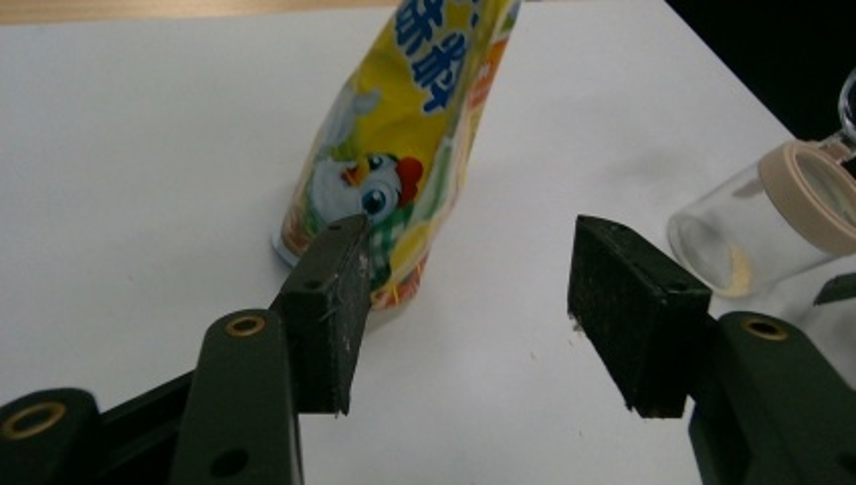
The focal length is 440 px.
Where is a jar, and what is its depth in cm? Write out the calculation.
Position in the image: (768, 217)
Edge pixels: (760, 157), (838, 255)
Apparent size = sqrt((838 - 760)^2 + (255 - 157)^2) = 125 px
True size ≈ 7.3 cm
Depth = focal length * true size / apparent size = 440 * 7.3 / 125 = 25.7 cm
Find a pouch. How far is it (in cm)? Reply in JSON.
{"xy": [408, 152], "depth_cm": 14.8}
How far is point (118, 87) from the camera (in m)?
0.222
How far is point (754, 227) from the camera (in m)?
0.284
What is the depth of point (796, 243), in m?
0.269
